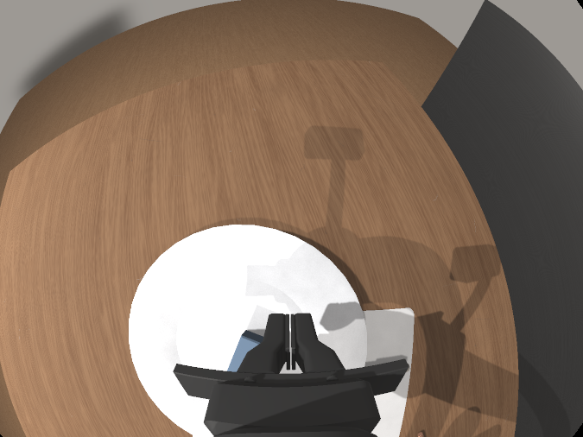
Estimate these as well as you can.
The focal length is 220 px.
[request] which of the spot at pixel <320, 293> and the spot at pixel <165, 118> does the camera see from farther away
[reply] spot at pixel <165, 118>
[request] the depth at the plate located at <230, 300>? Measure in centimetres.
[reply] 17.3
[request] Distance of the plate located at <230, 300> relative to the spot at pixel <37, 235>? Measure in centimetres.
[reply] 30.9
